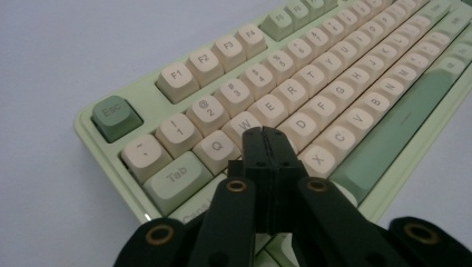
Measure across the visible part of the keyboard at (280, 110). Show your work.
Real size ≈ 22.4 cm
Edge pixels: (80, 112), (454, 109)
Size in the image = sqrt((454 - 80)^2 + (112 - 109)^2) = 374 px
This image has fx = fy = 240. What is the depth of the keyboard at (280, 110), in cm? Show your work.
Distance = focal length * real size / size in the image = 240 * 22.4 / 374 = 14.4 cm
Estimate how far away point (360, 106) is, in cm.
13.9
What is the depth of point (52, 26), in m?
0.20
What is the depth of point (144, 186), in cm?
10.9
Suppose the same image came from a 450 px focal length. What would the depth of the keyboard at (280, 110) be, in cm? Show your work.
Distance = focal length * real size / size in the image = 450 * 22.4 / 374 = 27.0 cm
